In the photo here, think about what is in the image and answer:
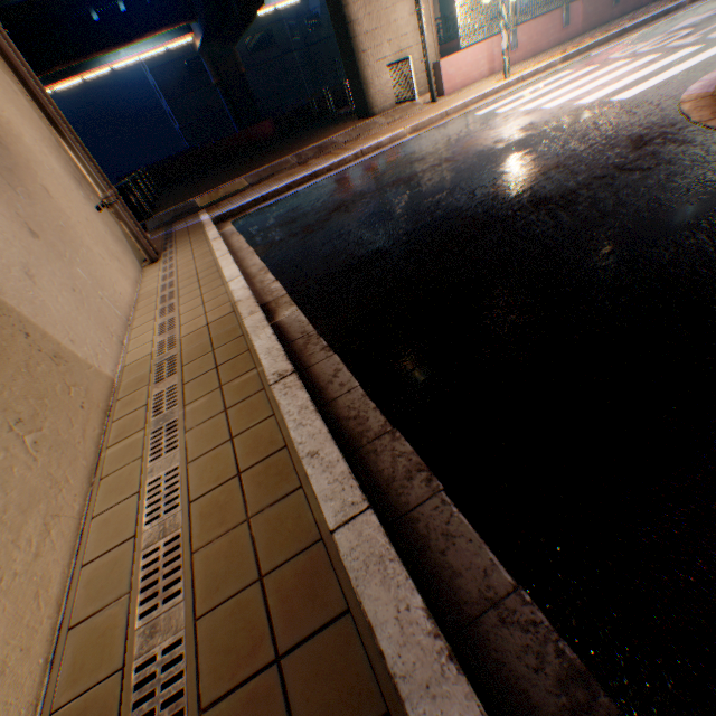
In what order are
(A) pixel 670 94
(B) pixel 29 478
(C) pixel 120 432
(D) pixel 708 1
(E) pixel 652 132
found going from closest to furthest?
1. (B) pixel 29 478
2. (C) pixel 120 432
3. (E) pixel 652 132
4. (A) pixel 670 94
5. (D) pixel 708 1

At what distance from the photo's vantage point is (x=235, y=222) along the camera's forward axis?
8.84m

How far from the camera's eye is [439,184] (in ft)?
19.8

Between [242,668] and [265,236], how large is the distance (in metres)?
6.74

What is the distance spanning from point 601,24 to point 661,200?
15670 mm

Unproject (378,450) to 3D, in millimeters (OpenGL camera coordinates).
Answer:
(132, -588, -2279)

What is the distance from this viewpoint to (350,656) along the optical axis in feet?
4.46

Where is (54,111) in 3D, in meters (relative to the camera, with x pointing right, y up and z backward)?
(-4.89, 3.97, -5.76)

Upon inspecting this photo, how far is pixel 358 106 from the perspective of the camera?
43.7 ft

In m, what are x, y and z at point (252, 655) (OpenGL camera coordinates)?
(-0.43, -1.22, -1.46)

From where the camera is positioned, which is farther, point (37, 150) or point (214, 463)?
point (37, 150)

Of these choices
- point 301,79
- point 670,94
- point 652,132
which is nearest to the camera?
point 652,132

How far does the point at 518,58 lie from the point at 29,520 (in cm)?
1715

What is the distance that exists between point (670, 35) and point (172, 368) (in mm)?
14252

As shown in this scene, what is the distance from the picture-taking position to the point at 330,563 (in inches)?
64.7

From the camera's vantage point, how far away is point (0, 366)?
240 centimetres

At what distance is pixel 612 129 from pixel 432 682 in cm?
713

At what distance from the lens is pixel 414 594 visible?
1.44 metres

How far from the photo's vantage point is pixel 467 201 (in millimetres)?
5027

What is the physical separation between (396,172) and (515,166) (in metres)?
2.72

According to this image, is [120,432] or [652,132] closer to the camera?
[120,432]

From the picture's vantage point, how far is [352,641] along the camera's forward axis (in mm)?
1392

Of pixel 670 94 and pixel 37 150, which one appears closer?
pixel 37 150
